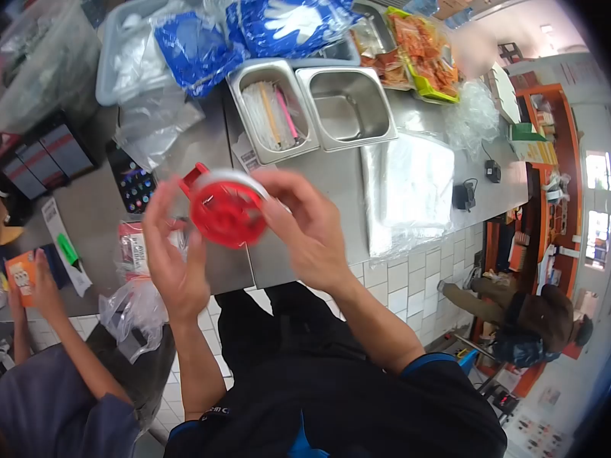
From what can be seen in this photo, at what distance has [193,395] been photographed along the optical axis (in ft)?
0.89

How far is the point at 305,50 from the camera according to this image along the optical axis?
0.34 meters

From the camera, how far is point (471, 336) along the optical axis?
195.8 centimetres

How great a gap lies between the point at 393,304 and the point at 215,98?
1.62 metres

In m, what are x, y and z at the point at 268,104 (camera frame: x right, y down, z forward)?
(-0.061, -0.222, 0.374)

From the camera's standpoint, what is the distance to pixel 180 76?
0.861 feet

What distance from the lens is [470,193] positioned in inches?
22.87

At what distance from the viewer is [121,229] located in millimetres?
298

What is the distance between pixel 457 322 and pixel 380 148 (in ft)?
7.00

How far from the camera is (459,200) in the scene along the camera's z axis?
1.971 ft

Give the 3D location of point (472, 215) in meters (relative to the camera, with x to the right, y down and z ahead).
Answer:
(0.568, -0.049, 0.648)

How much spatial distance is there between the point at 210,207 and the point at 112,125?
0.35 m

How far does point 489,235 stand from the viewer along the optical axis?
165.5 cm

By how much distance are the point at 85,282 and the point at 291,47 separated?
0.62 metres

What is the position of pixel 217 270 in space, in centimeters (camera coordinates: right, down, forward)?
(-22.7, 10.8, 57.2)

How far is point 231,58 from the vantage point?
294 mm

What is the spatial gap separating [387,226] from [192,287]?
0.43 metres
